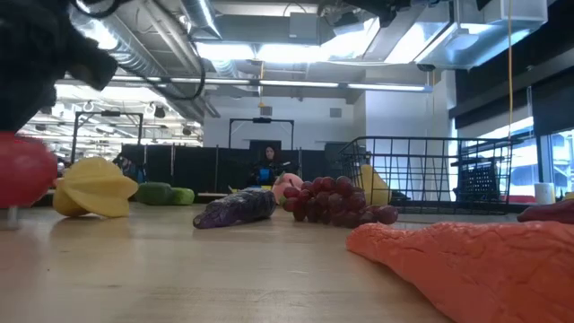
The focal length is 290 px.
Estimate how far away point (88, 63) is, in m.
0.347
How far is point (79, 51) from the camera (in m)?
0.337
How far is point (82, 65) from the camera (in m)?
0.353
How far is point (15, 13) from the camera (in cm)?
24.8
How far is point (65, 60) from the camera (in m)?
0.350
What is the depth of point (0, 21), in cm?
30.5
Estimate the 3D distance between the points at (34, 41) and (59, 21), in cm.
6.1
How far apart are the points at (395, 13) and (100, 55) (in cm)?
45.0
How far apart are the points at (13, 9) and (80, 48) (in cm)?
9.0
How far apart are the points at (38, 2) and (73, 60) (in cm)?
9.4
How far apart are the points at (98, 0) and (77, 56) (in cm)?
6.9
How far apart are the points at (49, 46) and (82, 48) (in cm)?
3.0
